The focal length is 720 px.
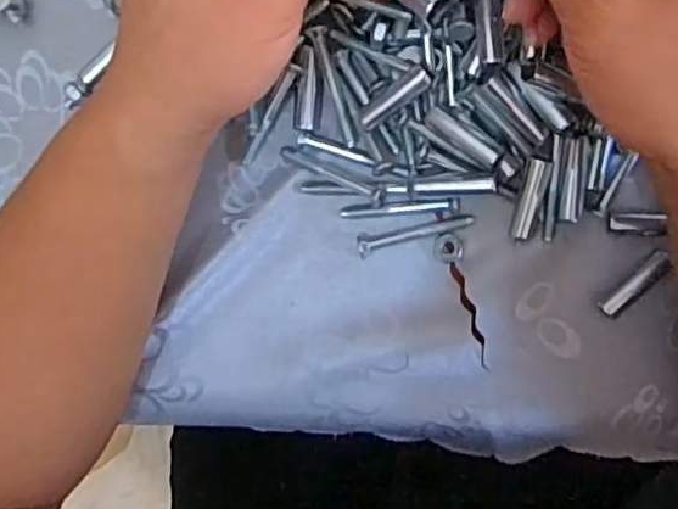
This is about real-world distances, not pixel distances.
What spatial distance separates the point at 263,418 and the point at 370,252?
98 mm

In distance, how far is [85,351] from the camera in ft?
1.025

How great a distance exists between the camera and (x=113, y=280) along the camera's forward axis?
29.7cm

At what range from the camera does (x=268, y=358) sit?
1.183 ft

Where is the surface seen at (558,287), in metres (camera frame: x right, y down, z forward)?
(0.106, 0.016, 0.341)

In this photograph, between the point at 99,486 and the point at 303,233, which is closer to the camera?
the point at 303,233

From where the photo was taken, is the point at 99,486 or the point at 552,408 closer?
the point at 552,408

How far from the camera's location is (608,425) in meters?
0.346

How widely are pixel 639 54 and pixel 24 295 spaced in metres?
0.239

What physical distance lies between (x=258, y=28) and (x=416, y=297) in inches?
6.07

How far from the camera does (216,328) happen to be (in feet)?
1.184

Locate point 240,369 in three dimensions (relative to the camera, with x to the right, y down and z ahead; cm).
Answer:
(-4.7, 5.6, 36.3)

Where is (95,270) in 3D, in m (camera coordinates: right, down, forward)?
(-0.092, 0.006, 0.288)

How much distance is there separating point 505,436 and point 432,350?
2.37 inches

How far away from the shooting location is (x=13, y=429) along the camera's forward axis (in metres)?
0.313

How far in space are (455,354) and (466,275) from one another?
1.50 inches

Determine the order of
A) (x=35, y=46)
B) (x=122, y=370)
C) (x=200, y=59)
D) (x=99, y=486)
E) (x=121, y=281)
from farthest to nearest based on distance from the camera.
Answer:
(x=99, y=486), (x=35, y=46), (x=122, y=370), (x=121, y=281), (x=200, y=59)

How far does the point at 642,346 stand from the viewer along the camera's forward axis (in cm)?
33.6

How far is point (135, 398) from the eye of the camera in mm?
372

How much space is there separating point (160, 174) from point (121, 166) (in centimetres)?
1.5

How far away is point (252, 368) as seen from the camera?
363mm

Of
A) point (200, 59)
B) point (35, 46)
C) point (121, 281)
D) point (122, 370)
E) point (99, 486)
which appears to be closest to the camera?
point (200, 59)

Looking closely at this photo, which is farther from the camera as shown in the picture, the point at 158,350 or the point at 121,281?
the point at 158,350
